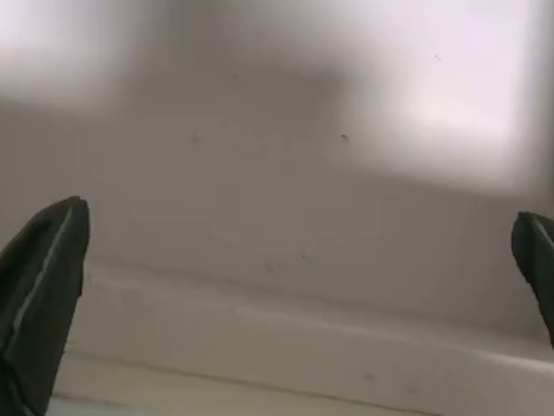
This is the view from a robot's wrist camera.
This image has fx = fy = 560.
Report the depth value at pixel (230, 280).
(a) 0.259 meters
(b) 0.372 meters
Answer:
a
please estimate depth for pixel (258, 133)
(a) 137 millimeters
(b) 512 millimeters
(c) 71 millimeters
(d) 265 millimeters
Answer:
d
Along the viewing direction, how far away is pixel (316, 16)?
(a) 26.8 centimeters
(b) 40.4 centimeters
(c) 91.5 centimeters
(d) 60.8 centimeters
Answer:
a
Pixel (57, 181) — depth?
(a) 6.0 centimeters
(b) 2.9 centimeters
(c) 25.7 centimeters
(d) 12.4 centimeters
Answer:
c
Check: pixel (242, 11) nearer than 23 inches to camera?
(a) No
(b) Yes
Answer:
b
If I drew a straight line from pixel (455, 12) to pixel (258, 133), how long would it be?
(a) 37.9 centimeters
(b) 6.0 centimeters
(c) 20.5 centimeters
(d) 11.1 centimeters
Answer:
d
